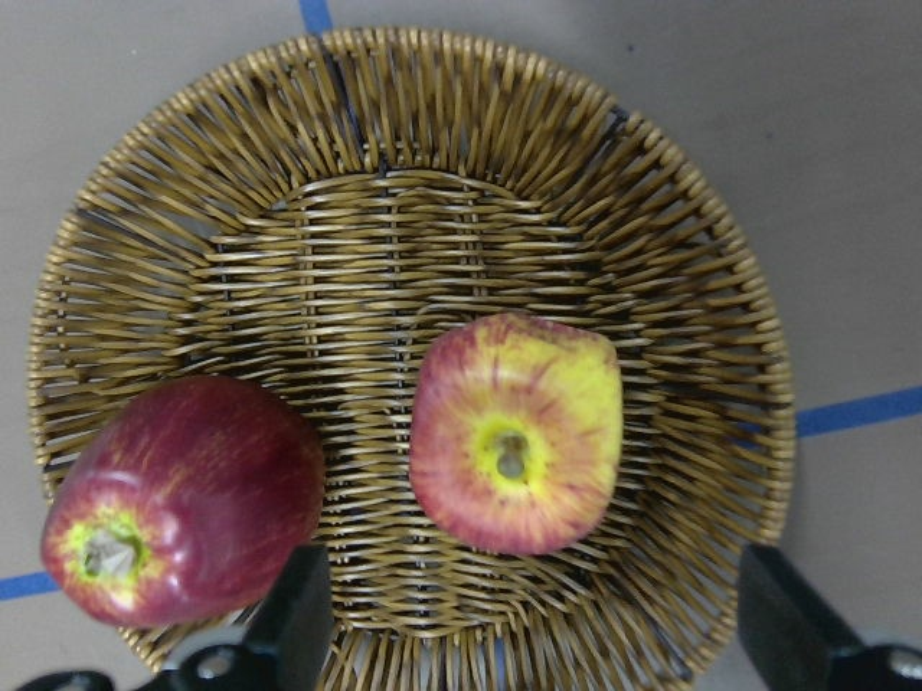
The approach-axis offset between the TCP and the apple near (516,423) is 0.021 meters.
